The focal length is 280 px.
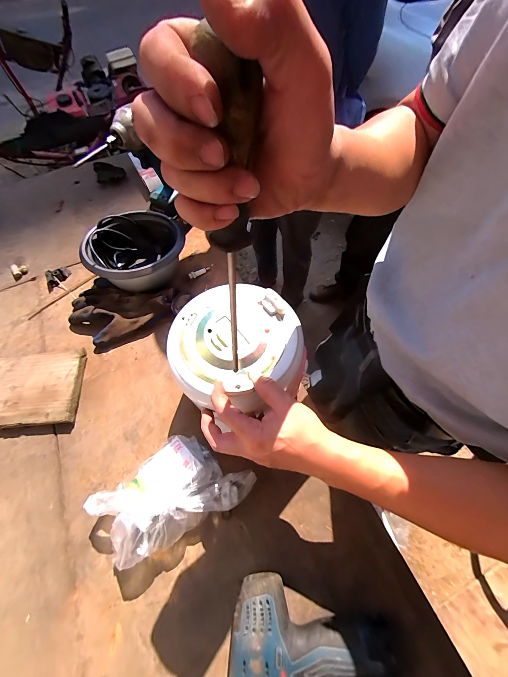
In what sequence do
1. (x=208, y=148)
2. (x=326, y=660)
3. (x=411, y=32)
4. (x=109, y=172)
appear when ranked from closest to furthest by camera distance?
(x=208, y=148) → (x=326, y=660) → (x=109, y=172) → (x=411, y=32)

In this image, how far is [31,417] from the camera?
0.464 meters

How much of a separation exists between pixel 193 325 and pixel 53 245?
563 mm

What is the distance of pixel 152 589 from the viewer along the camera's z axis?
0.372m

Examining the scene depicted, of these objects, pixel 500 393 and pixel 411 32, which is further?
pixel 411 32

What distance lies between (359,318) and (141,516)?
1.384 ft

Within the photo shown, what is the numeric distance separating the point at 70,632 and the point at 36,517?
152mm

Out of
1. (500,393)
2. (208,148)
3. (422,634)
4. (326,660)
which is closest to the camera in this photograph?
(208,148)

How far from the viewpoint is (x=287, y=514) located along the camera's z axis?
0.405 m

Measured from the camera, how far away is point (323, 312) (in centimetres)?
163.6

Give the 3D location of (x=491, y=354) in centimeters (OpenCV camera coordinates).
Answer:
(20.7, 1.4, 24.4)

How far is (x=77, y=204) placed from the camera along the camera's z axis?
0.764m

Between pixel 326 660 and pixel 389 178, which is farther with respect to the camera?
pixel 326 660

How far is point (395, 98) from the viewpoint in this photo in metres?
1.506

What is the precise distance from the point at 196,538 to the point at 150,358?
302 mm

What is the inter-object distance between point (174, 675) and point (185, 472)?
220 mm

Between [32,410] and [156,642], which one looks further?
[32,410]

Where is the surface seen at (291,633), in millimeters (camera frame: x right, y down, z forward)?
(43, 338, 320)

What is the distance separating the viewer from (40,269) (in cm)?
65.9

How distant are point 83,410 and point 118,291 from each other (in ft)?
0.789

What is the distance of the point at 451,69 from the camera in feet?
0.790

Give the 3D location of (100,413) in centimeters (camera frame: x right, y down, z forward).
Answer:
(-26.7, 13.0, 48.6)

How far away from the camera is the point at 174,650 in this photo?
0.343m
